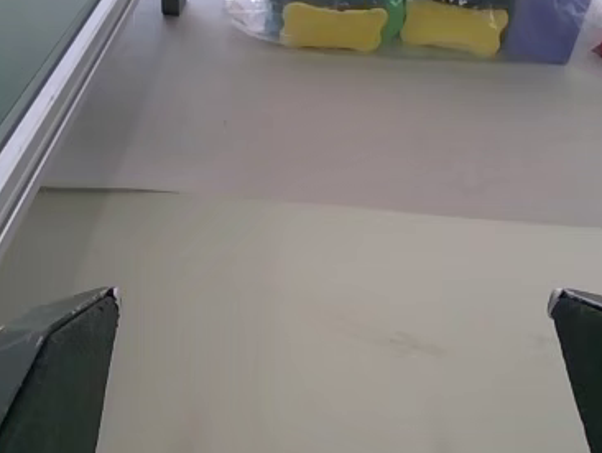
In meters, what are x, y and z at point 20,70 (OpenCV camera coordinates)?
(-0.098, -0.054, 0.227)

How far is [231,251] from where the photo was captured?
0.26m

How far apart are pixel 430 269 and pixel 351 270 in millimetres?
33

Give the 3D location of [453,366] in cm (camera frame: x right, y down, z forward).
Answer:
(5.3, 4.9, 22.5)

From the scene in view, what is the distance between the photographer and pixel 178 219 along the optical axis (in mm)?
278

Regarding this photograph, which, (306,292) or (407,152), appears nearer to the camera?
(306,292)

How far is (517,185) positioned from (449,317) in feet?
0.35

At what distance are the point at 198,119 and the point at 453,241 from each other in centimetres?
15.1

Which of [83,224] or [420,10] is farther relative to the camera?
[420,10]

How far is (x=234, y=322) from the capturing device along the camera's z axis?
233mm

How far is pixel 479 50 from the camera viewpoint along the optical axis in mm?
437

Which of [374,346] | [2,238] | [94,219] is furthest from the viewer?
[94,219]

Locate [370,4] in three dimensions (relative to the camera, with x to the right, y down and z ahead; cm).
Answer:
(4.3, -13.9, 41.9)

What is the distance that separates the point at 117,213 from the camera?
277 mm

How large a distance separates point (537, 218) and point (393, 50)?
0.600 ft

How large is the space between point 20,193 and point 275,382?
0.10 meters

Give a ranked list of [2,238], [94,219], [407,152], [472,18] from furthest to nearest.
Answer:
[472,18] → [407,152] → [94,219] → [2,238]

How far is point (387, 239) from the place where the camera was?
0.28 meters

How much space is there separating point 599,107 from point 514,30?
0.07 meters

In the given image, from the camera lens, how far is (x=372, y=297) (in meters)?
0.25

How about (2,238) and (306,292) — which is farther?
(306,292)

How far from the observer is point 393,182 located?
12.42 inches

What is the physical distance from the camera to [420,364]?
22.3 cm
